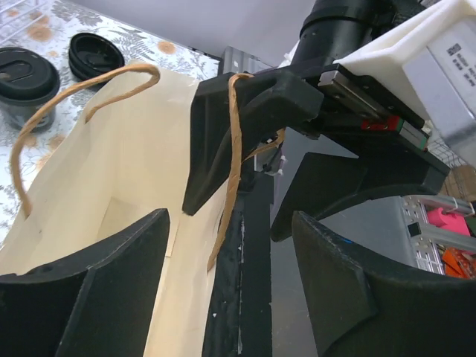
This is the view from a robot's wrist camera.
**Question:** When the bag located at (120, 167) is moved to the label located at (454, 50), does it go right or left in the photo?
**Answer:** right

**Question:** Camera-relative depth: does the bag located at (120, 167) move closer or farther to get to the label located at (454, 50)?
**Answer:** closer

**Question:** In the photo, compared with the label located at (454, 50), is the bag located at (120, 167) down or up?
**Answer:** down

